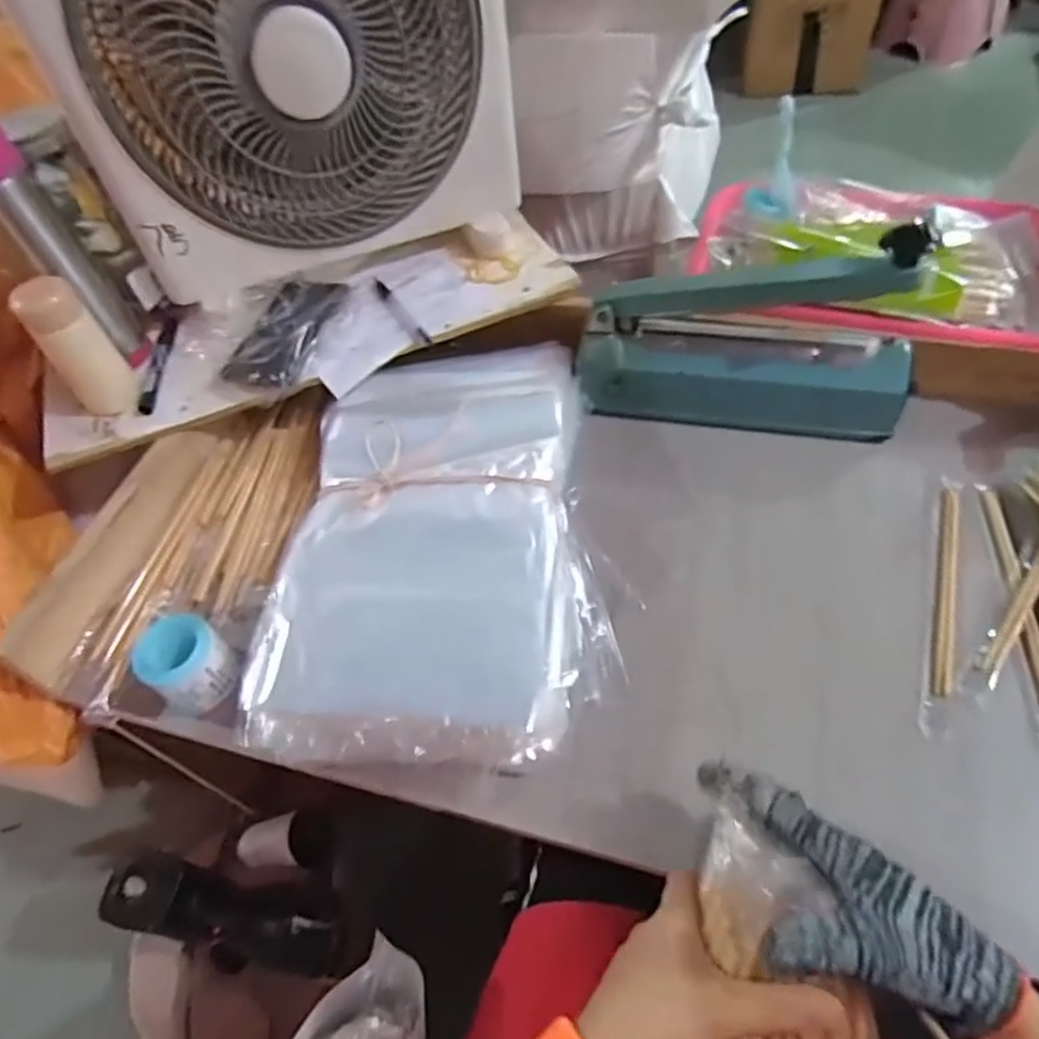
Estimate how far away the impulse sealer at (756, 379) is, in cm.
60.6
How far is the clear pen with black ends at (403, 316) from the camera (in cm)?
69.6
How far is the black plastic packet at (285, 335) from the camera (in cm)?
66.4
